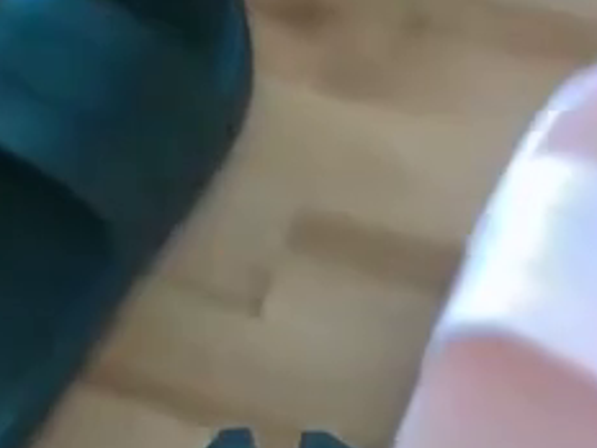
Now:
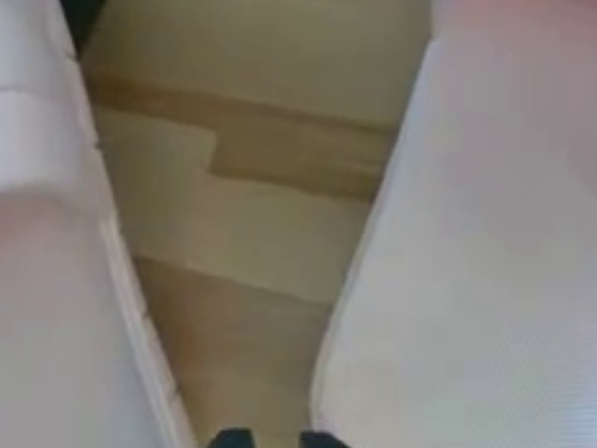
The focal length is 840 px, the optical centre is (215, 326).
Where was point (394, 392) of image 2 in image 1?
out of view
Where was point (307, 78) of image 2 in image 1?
[303, 396]
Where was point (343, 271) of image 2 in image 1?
out of view
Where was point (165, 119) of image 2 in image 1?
[172, 417]
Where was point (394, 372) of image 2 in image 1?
out of view
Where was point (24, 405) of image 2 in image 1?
out of view
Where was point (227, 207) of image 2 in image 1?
out of view
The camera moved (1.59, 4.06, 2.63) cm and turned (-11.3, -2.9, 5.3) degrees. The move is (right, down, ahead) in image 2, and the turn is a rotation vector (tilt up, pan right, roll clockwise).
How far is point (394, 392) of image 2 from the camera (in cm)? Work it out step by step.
Same point in image 1: out of view, so can't triangulate
Estimated depth ≈ 22.1 cm
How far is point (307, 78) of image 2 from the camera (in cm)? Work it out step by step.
Same point in image 1: (303, 396)
Lens distortion: small
With the camera's turn undone = (303, 396) rotated by (11.3, 2.9, -5.3) degrees = (345, 219)
Disparity in y = 219 - 78 = 141 px
Pixels from centre = 219 - 326 = -107 px
Depth = (focal length * move down - pixels from centre * move ahead) / disparity = (840 * 4.06 - (-107) * 2.63) / 141 = (3410.4 - (-281.41)) / 141 = 3691.81 / 141 = 26.2 cm
